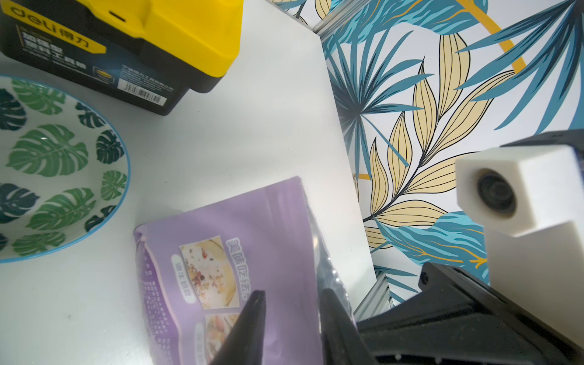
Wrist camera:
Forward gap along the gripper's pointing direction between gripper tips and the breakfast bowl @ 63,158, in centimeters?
It's 11.5 centimeters.
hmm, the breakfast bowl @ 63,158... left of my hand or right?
Left, judging by the image.
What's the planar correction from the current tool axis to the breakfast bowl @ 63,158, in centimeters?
The gripper should go 21.1 centimeters left and 2.1 centimeters up.
